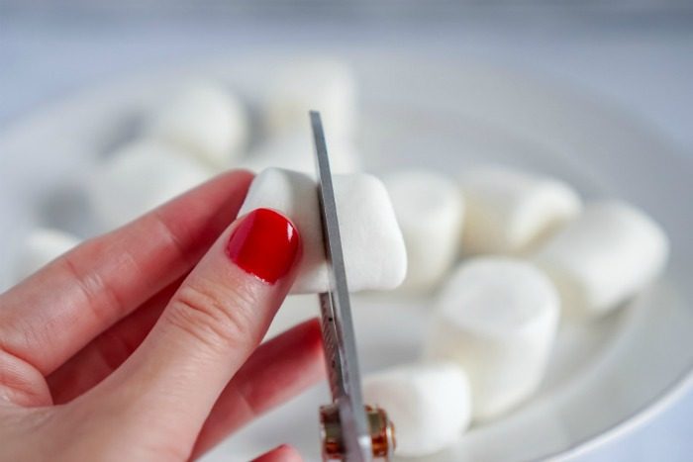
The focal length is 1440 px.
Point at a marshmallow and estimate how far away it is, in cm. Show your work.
Pixel: (355, 228)
Edges: (256, 176), (405, 271)
Size in the image = √((405 - 256)² + (271 - 176)²) = 177 px
Actual size ≈ 3.7 cm
Depth = focal length · actual size / size in the image = 1440 · 3.7 / 177 = 30.1 cm
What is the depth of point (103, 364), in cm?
33.7
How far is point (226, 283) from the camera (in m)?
0.28
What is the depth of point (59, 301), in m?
0.31
